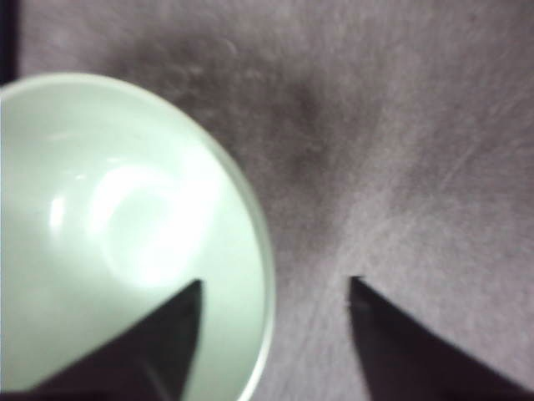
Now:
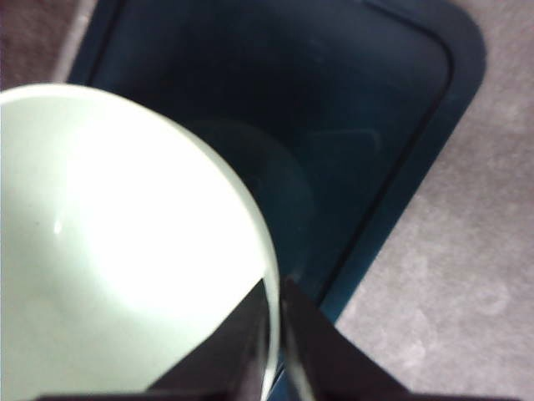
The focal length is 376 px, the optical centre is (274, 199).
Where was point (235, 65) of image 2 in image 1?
out of view
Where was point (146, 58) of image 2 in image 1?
out of view
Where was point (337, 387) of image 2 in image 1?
on the gripper
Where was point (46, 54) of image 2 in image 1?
out of view
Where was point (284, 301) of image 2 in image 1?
on the gripper
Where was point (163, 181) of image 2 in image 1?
out of view
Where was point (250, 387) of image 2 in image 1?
on the gripper
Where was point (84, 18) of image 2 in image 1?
out of view
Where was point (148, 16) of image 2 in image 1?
out of view
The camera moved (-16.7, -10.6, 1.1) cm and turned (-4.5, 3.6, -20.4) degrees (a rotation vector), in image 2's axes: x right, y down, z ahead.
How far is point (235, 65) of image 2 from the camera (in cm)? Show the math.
Same point in image 1: out of view, so can't triangulate
Estimated depth ≈ 16.2 cm
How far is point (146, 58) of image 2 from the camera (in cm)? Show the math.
Same point in image 1: out of view, so can't triangulate
Estimated depth ≈ 16.7 cm
